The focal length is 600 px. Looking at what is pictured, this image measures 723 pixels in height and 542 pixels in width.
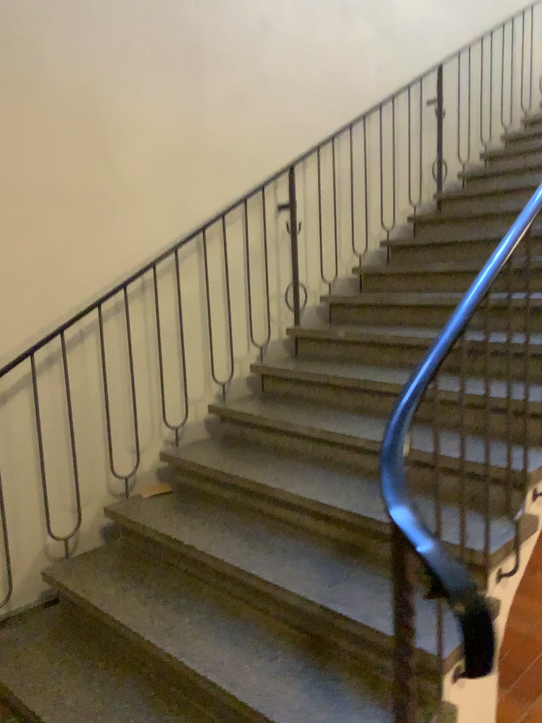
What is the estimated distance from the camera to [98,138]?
8.90ft

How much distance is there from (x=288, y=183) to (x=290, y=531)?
2133 mm

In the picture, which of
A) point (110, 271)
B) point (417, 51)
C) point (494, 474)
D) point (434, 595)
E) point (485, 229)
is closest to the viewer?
point (434, 595)

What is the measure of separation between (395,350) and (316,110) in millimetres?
1729

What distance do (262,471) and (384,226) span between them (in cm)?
240

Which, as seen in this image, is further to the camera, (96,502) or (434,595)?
(96,502)

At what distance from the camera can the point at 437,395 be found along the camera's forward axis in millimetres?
2305

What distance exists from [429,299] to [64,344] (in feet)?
5.89

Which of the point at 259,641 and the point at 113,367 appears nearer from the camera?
the point at 259,641

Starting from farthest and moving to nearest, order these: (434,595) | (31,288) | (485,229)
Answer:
(485,229) → (31,288) → (434,595)

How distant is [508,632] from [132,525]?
169 centimetres

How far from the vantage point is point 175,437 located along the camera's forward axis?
309 cm

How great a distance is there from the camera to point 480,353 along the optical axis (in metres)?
2.30

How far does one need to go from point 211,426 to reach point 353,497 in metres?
1.13

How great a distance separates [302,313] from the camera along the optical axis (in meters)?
3.65

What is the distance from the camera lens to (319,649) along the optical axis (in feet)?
5.90

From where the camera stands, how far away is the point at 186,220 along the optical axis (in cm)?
310

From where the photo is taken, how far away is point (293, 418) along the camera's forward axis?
274 centimetres

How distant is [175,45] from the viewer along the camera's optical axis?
9.66ft

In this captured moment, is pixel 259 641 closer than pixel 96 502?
Yes

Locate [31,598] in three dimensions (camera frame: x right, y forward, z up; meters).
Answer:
(-0.98, 2.45, -1.00)

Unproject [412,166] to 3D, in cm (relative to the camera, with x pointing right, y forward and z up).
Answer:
(105, 441, 137)

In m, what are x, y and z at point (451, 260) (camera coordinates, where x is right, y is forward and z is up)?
(1.05, 3.46, 0.54)
